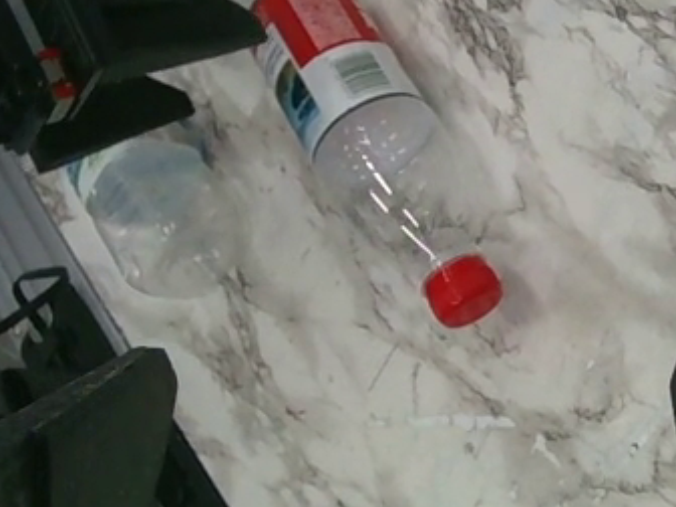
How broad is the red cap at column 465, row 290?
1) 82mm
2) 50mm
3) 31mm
3
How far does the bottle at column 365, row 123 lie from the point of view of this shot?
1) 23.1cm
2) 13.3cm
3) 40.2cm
3
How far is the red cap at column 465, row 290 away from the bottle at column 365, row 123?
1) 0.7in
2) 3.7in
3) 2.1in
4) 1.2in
2
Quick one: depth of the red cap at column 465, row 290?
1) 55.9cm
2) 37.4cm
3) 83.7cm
2
